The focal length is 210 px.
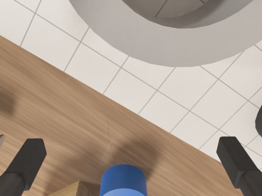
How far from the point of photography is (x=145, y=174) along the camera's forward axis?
0.633 ft

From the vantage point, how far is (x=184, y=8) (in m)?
0.13

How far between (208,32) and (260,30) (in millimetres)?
22

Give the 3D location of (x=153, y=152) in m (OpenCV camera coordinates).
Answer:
(0.020, 0.047, 0.182)

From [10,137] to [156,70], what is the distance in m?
0.13

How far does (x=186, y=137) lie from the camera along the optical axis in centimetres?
17.5

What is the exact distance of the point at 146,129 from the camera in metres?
0.17

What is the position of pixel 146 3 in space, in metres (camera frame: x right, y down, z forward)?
(0.009, -0.058, 0.130)

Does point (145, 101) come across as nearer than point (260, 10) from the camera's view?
No

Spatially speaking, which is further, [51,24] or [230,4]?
[51,24]

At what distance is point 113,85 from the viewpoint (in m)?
0.15

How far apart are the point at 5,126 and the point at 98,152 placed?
0.252 ft

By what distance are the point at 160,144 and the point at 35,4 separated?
137 mm

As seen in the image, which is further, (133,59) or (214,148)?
(214,148)

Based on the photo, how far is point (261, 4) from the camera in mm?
87

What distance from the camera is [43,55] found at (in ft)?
0.47

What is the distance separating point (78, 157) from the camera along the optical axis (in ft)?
0.60
